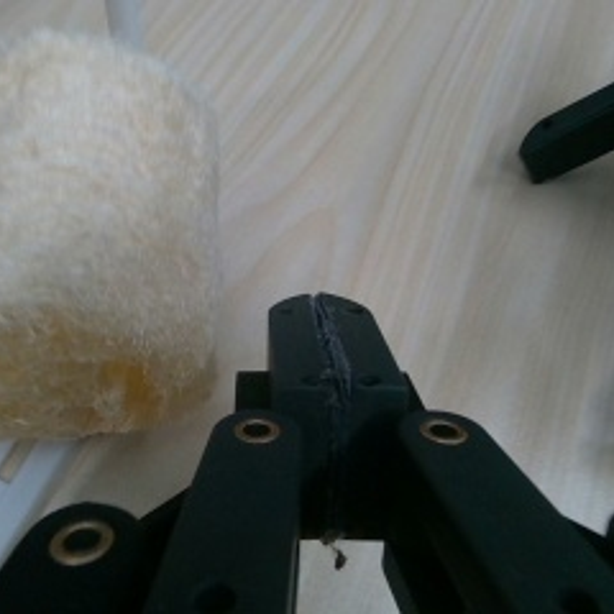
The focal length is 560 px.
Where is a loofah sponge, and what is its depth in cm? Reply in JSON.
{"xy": [42, 326], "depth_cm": 9.0}
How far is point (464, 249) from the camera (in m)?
0.184
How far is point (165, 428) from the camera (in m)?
0.144
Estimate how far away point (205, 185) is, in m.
0.119
